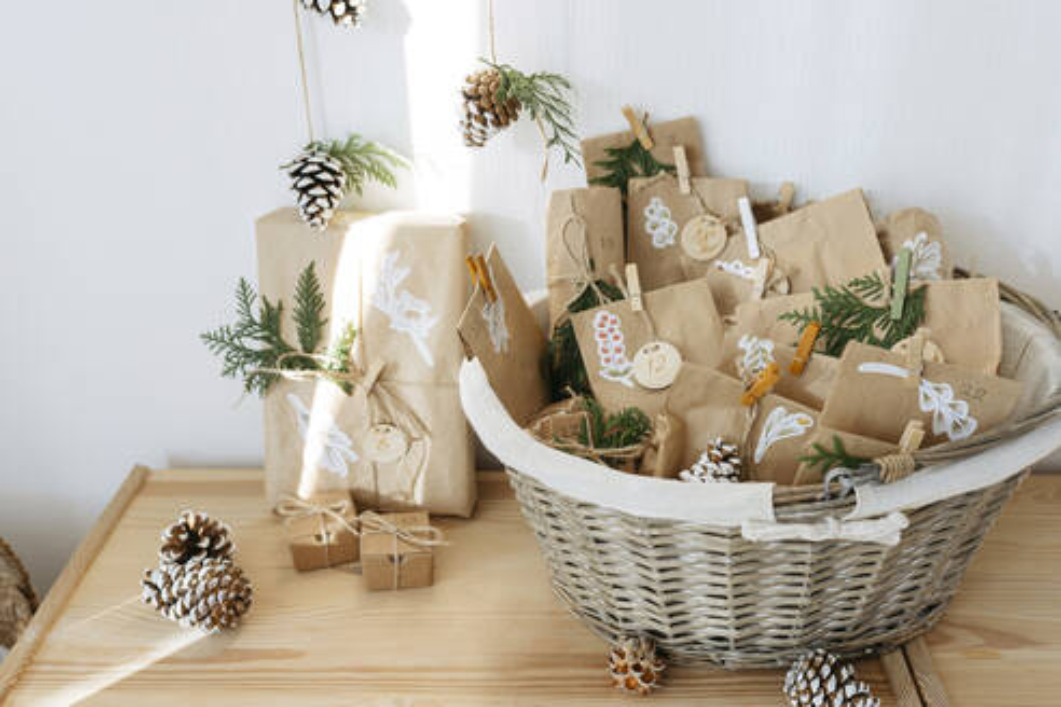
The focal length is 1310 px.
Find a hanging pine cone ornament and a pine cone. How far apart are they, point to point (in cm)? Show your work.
Hanging pine cone ornament: at (337, 175), depth ≈ 87.4 cm
Pine cone: at (199, 593), depth ≈ 80.7 cm
Difference across the image ≈ 27.7 cm
Depth difference = 87.4 − 80.7 = 6.7 cm
Total distance = √(difference across the image² + depth difference²) = √(27.7² + 6.7²) = 28.5 cm
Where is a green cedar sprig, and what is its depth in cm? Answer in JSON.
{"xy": [859, 313], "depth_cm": 83.4}
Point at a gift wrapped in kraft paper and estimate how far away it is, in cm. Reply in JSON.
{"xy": [387, 365], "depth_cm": 89.1}
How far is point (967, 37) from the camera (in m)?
0.862
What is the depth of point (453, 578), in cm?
85.3
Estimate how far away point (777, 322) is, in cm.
84.4
